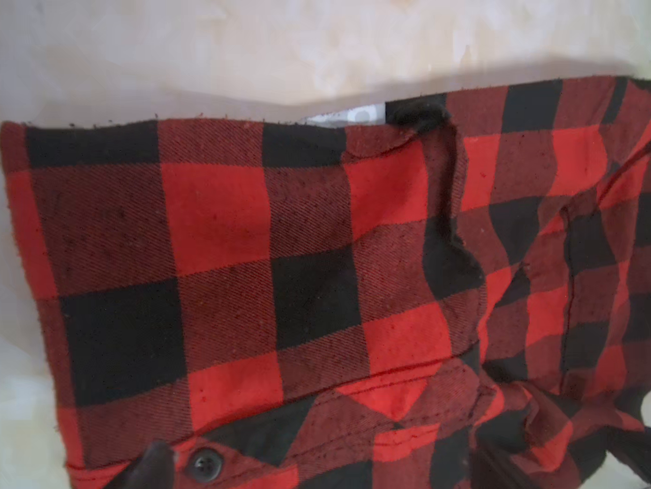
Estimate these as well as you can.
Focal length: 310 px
Input: sideways offset the cloth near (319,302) vs gripper
Measure in centimetres. Digits only. Positive means right.
Output: +0.1
Input: To aim straight at the dark button near (204,466), how far up or down in the end effector's frame should the gripper travel in centimetres? Digits only. Count down as positive.
Output: +3.6
Input: Tell me whether the dark button near (204,466) is left or right of the end effector.
Output: left
